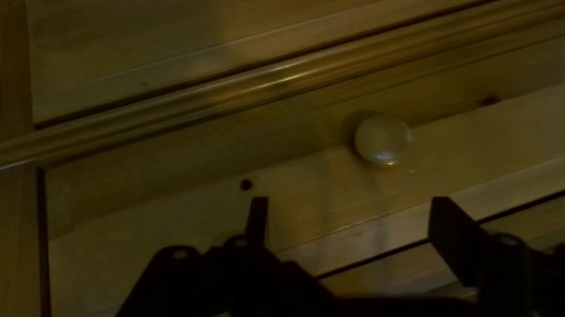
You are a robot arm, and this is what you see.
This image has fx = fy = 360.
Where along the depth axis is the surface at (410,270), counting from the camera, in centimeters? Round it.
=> About 24 cm
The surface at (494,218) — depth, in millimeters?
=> About 259 mm
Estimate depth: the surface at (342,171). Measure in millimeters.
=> About 264 mm
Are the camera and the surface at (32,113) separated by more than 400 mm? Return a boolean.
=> False
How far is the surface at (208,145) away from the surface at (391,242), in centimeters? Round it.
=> About 15 cm
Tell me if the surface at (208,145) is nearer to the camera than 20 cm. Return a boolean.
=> False
